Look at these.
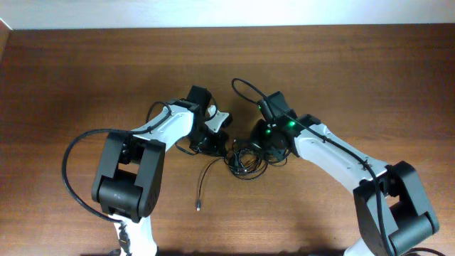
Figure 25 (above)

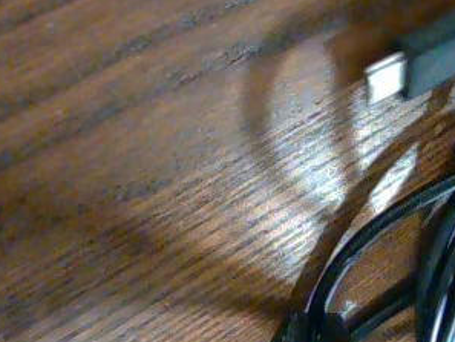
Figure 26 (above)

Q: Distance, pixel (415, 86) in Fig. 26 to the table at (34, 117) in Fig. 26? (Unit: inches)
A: Roughly 2.4 inches.
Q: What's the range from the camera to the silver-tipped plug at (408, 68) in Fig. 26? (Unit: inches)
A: I'd estimate 3.3 inches.
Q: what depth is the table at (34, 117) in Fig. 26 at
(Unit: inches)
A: Approximately 2.7 inches.
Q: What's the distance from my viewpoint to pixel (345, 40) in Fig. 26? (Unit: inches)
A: Roughly 3.1 inches from the viewpoint.
